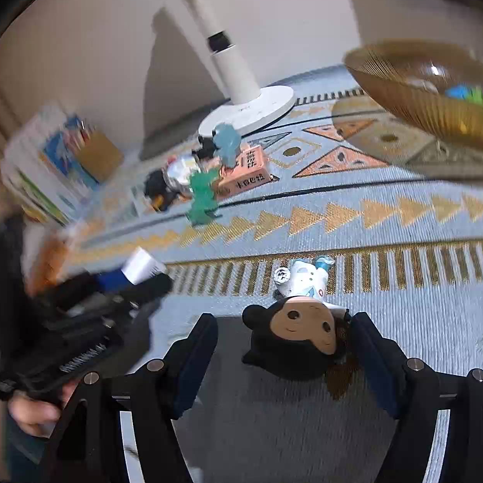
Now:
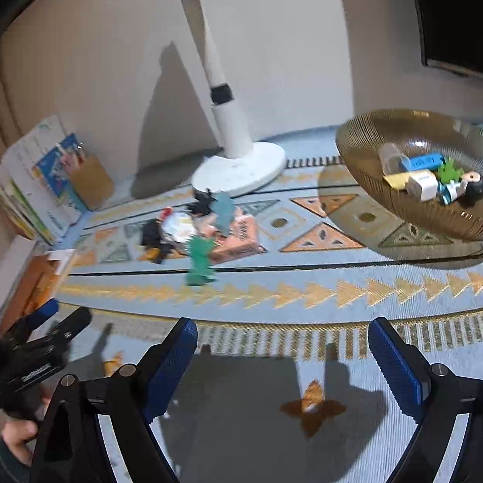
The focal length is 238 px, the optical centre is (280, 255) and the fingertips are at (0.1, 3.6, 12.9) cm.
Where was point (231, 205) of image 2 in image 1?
[236, 135]
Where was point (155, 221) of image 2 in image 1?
[160, 170]
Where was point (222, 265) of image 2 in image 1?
[230, 199]
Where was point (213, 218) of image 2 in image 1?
[219, 157]
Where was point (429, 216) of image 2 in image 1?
[461, 121]
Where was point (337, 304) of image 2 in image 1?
[364, 225]
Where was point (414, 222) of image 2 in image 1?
[445, 135]
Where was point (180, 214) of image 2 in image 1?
[184, 158]
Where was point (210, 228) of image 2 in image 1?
[215, 164]
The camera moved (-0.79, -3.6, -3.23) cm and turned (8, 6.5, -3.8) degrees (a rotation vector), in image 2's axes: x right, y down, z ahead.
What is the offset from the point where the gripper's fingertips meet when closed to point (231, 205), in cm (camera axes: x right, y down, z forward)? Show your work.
Same point in image 1: (236, 135)
Lens distortion: too large to triangulate
Depth ≈ 24.3 cm
Right of the camera ≈ -5.2 cm
Down from the camera ≈ -5.2 cm
Offset = (right, down, depth) - fingertips = (-5.2, -5.2, 24.3) - (0.1, 3.6, 12.9) = (-5.3, -8.8, 11.4) cm
Between the fingers? no
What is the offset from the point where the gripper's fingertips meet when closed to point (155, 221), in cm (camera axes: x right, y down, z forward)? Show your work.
Same point in image 1: (160, 170)
Lens distortion: too large to triangulate
Depth ≈ 28.6 cm
Right of the camera ≈ -16.8 cm
Down from the camera ≈ -4.5 cm
Offset = (right, down, depth) - fingertips = (-16.8, -4.5, 28.6) - (0.1, 3.6, 12.9) = (-16.9, -8.1, 15.7) cm
Between the fingers? no
